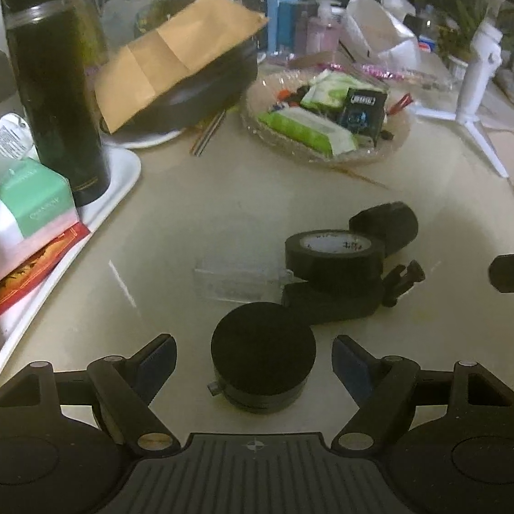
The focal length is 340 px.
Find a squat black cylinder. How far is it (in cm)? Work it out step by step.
Pixel: (263, 354)
Opposite edges: (211, 357), (315, 357)
Span in pixels = 315 − 211 = 104 px
Physical span ≈ 5.5 cm
Distance from the camera = focal length × physical span ÷ span in pixels = 340 × 5.5 ÷ 104 = 18.0 cm
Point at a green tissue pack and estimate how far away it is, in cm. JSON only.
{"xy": [33, 200], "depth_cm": 22.8}
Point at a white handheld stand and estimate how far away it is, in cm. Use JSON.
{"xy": [481, 73], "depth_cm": 35.2}
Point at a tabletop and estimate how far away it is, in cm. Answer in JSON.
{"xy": [211, 214], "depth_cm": 30.7}
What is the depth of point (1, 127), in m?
0.237
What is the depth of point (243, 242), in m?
0.285
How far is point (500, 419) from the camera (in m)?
0.056
